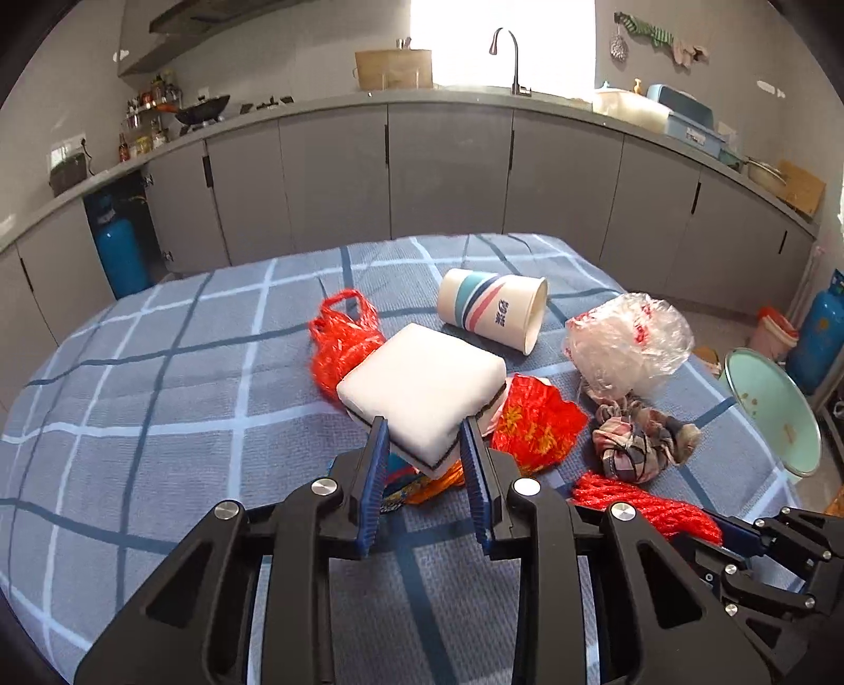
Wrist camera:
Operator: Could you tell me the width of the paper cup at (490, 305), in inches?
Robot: Edge to edge, the paper cup at (490, 305) spans 2.1 inches.
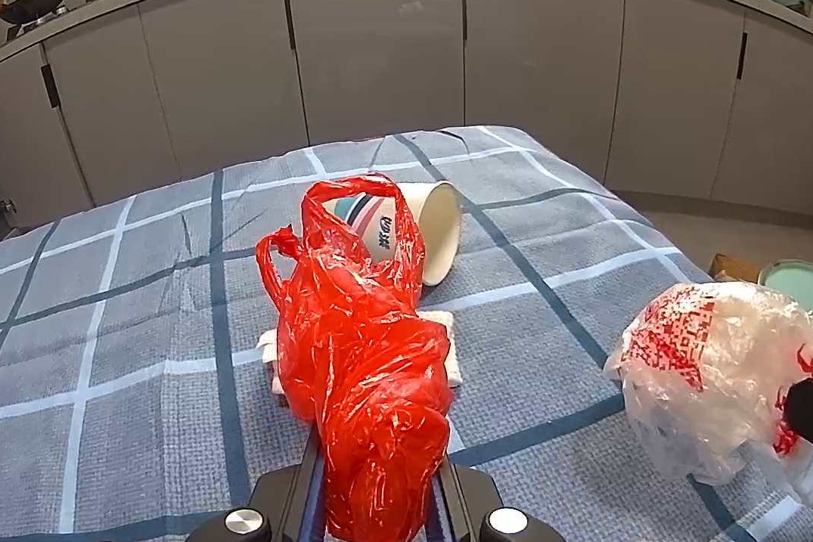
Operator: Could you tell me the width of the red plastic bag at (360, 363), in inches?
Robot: Edge to edge, the red plastic bag at (360, 363) spans 1.8 inches.
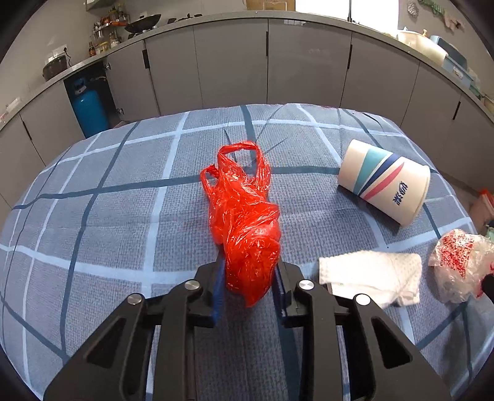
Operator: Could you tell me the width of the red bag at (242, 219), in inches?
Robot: Edge to edge, the red bag at (242, 219) spans 1.8 inches.
